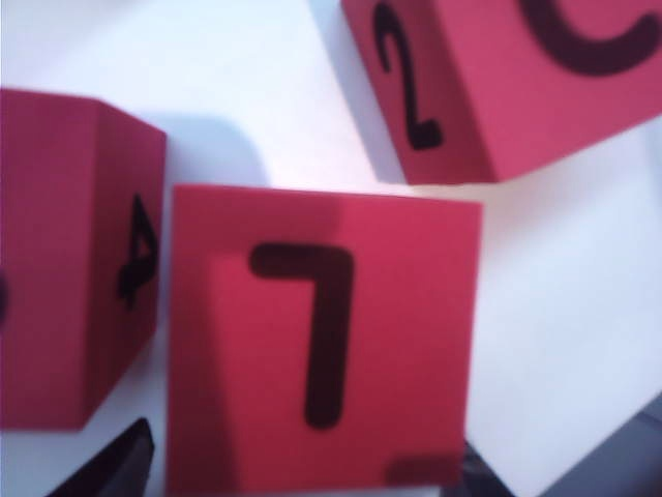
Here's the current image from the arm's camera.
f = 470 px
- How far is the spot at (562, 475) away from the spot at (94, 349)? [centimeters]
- It comes to 14.2 centimeters.
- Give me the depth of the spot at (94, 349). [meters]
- Depth: 0.076 meters.
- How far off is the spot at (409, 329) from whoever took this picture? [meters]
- It's roughly 0.079 meters from the lens.
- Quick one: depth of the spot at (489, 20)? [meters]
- That's 0.076 meters.
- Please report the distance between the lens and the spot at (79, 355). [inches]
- The camera is 2.8 inches from the spot at (79, 355).
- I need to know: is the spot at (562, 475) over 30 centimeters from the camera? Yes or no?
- no
